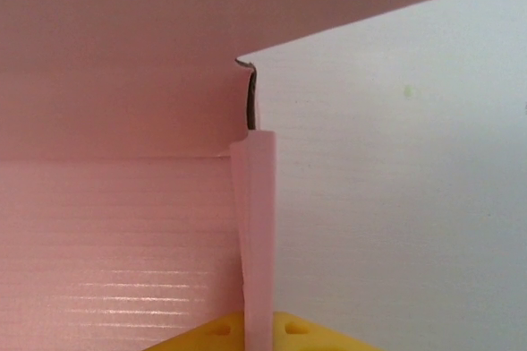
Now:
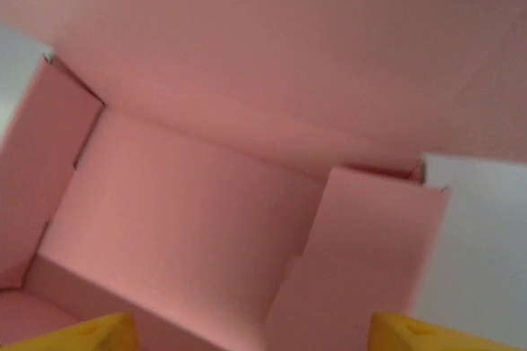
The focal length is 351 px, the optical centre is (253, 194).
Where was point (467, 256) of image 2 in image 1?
[393, 236]
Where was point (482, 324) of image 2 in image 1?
[435, 309]
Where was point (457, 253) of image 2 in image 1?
[382, 237]
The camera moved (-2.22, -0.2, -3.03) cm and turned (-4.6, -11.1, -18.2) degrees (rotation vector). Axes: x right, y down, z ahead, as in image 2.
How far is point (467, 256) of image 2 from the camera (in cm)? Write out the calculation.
Match in image 1: (393, 236)
Lens distortion: small
With the camera's turn undone = (393, 236) rotated by (4.6, 11.1, 18.2) degrees = (458, 267)
Parallax in y = 267 - 256 = 11 px
Pixels from centre = 267 - 194 = 73 px
Depth = (focal length × move down - pixels from centre × move ahead) / parallax = (351 × (-0.2) - 73 × (-3.03)) / 11 = (-70.2 - (-221.19)) / 11 = 150.99 / 11 = 13.7 cm
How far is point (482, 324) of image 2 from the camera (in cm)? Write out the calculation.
Match in image 1: (435, 309)
Lens distortion: small
With the camera's turn undone = (435, 309) rotated by (4.6, 11.1, 18.2) degrees = (476, 357)
Parallax in y = 357 - 324 = 33 px
Pixels from centre = 357 - 194 = 163 px
Depth = (focal length × move down - pixels from centre × move ahead) / parallax = (351 × (-0.2) - 163 × (-3.03)) / 33 = (-70.2 - (-493.89)) / 33 = 423.69 / 33 = 12.8 cm
